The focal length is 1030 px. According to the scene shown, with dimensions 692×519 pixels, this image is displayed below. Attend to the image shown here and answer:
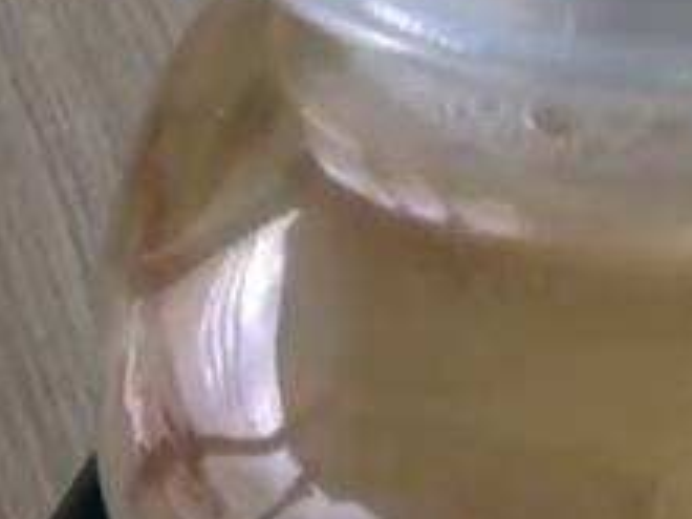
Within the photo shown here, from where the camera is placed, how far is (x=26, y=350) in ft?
0.67

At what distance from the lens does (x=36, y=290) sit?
0.21m

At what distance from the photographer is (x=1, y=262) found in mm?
213

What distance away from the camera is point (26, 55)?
0.24 meters

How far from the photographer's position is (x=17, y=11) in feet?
0.80

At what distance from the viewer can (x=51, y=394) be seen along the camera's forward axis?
0.653 ft
